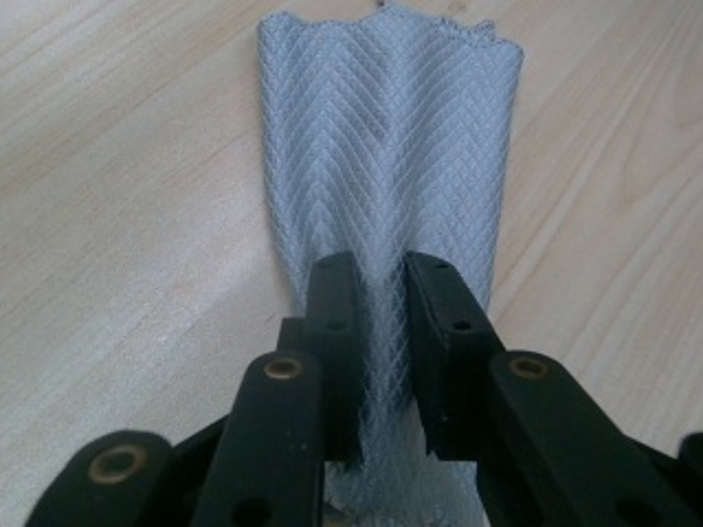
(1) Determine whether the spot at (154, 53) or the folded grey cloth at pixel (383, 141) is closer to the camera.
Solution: the folded grey cloth at pixel (383, 141)
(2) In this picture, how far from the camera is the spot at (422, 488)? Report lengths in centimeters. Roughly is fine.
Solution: around 9cm
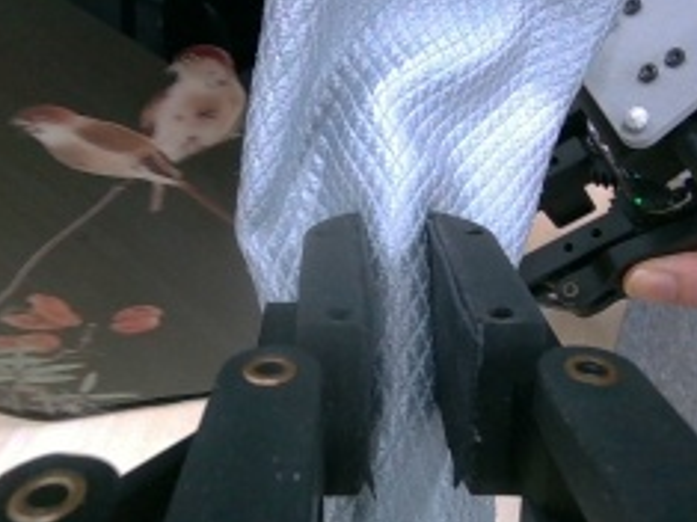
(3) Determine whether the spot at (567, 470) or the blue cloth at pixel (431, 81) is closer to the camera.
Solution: the spot at (567, 470)
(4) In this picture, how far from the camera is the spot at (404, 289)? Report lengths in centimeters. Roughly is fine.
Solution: around 10cm
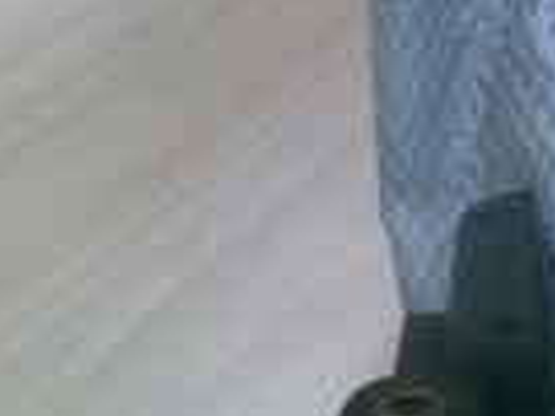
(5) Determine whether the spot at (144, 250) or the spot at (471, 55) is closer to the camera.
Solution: the spot at (471, 55)
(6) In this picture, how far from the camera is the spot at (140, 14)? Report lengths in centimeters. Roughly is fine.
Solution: around 26cm
